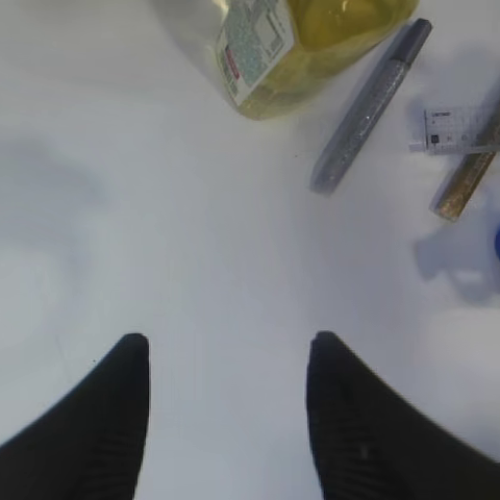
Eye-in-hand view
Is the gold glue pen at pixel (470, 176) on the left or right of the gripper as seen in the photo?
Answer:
right
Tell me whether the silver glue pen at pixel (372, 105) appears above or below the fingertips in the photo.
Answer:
above
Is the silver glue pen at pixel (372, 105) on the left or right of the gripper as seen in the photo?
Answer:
right
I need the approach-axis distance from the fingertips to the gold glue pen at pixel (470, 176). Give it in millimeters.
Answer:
230 millimeters
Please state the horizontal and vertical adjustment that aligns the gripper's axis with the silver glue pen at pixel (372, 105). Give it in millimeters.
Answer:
right by 93 millimeters / up by 31 millimeters
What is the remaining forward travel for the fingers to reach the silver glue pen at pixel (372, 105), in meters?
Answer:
0.234 meters
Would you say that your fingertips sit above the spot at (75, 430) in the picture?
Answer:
yes
